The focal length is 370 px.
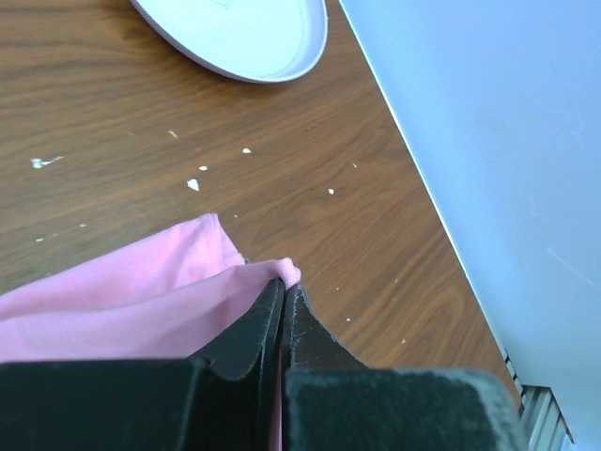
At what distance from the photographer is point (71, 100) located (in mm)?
227

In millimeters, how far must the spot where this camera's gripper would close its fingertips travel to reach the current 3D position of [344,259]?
196

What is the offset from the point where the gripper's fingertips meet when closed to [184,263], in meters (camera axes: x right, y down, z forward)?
(-0.070, -0.002, 0.085)

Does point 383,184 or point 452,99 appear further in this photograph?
point 452,99

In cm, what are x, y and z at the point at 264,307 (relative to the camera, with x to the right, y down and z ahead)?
(-1.3, 2.4, 11.0)

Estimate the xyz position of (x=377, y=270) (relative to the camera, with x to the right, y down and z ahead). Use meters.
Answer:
(0.070, 0.041, 0.364)

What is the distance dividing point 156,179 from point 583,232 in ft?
1.468

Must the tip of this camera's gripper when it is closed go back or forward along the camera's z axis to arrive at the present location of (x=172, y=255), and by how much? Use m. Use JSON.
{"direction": "forward", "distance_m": 0.085}

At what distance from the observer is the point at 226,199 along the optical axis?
0.914ft

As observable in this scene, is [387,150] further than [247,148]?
Yes

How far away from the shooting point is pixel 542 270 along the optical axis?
0.457 meters

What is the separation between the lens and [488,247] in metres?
0.492

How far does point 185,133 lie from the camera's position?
0.883 ft

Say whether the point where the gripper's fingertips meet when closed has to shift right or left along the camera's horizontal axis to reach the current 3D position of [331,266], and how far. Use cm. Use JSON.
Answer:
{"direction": "right", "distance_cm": 3.0}

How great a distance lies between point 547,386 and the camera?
52.8 centimetres

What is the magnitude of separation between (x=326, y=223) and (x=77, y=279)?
0.201m

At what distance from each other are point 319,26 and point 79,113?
0.757ft

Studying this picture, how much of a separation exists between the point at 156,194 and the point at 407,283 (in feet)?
0.868

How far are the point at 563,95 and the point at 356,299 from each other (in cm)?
29.6

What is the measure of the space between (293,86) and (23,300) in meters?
0.269

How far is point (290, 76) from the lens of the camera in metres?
0.305

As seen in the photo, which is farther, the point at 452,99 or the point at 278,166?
the point at 452,99

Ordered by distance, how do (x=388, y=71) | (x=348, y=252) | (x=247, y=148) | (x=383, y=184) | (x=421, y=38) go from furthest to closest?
(x=388, y=71) → (x=421, y=38) → (x=383, y=184) → (x=348, y=252) → (x=247, y=148)

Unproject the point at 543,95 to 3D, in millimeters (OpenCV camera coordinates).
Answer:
(248, -140, 380)

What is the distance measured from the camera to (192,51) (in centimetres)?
26.2

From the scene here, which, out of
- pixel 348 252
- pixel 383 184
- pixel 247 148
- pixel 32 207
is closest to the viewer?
pixel 32 207

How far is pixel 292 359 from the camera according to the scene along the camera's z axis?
0.074 m
